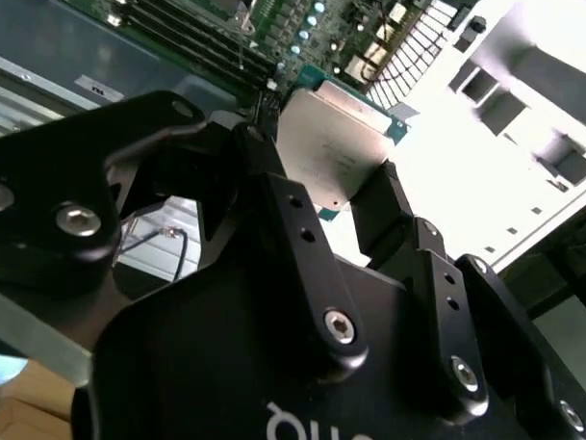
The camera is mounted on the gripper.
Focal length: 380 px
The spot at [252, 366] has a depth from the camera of 6.3 centimetres.
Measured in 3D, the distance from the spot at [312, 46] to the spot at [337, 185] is 24.9 centimetres.
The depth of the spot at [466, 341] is 8.4 centimetres.
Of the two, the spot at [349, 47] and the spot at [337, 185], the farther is the spot at [349, 47].
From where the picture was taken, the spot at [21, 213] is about 5.9 centimetres away.
